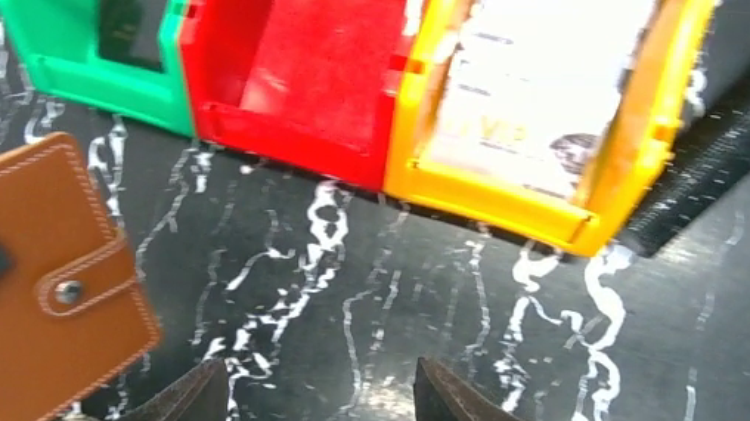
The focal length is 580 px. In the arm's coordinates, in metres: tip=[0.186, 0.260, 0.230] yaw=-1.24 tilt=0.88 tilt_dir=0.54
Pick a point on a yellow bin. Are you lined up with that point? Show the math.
Yellow bin: pixel (635, 152)
Spot straight below the gripper: (406, 326)
Offset right in the picture: about 0.111 m
Offset up in the picture: about 0.085 m
Picture right, in the arm's axes = (cos(yaw), sin(yaw)) = (cos(-1.24), sin(-1.24)) = (0.325, -0.946)
Picture up, in the arm's axes = (-sin(yaw), cos(yaw)) = (0.946, 0.325)
Move = offset right * picture right + offset up * picture up = 0.111 * (0.325, -0.946) + 0.085 * (0.946, 0.325) = (0.116, -0.077) m
Target = tip + move = (0.186, 0.260) + (0.116, -0.077) = (0.302, 0.183) m
Length of the move = sqrt(0.116^2 + (-0.077)^2) = 0.139 m
Lined up (within 0.02 m)? 0.139 >= 0.02, so no
